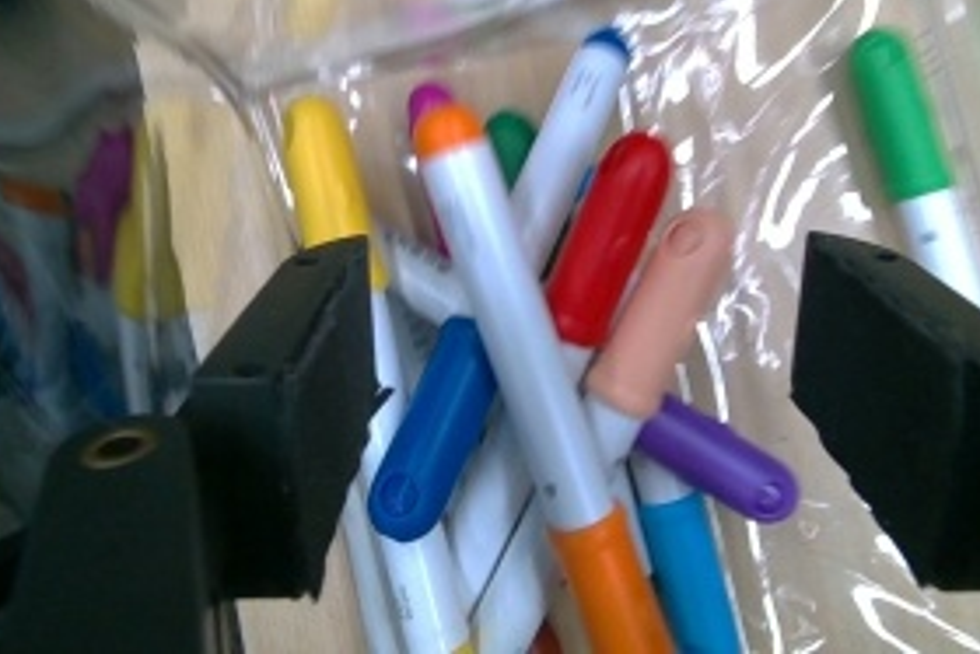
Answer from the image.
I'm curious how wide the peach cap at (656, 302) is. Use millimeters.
~14 millimeters
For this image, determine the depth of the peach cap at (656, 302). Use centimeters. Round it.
~16 centimeters
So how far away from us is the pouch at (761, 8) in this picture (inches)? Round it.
~9 inches
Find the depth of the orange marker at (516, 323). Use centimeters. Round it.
~16 centimeters
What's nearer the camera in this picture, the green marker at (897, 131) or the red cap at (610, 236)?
the red cap
